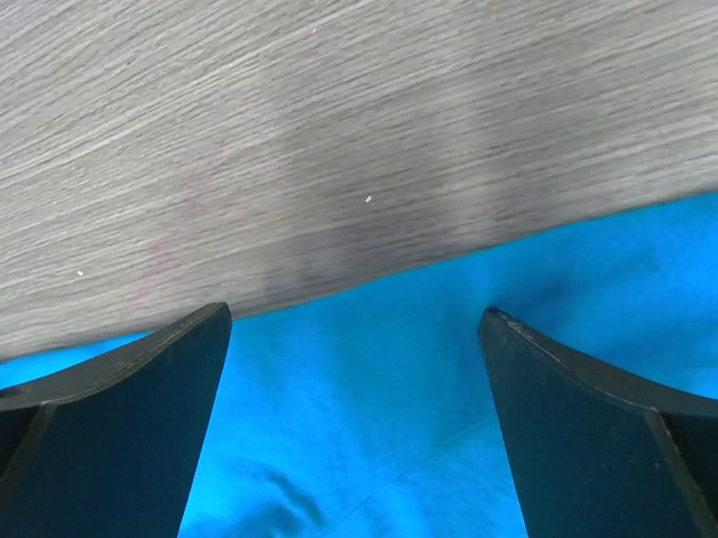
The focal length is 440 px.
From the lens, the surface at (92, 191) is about 20.4 centimetres away.
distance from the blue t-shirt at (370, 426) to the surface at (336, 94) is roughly 12.5 centimetres
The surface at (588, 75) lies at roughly 13.2 centimetres from the camera.
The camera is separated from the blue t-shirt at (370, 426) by 16.8 centimetres.
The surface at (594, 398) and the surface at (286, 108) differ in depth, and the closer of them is the surface at (594, 398).
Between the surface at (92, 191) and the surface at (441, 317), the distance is 17.1 centimetres.
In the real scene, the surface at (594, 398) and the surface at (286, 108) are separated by 14.0 centimetres, point to point.
